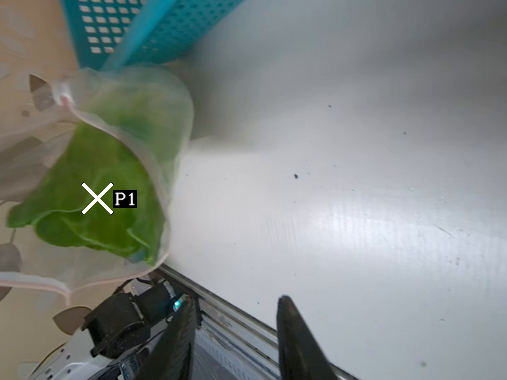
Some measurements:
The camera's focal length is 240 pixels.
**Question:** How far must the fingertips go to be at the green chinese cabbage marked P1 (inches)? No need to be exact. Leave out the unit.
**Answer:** 4

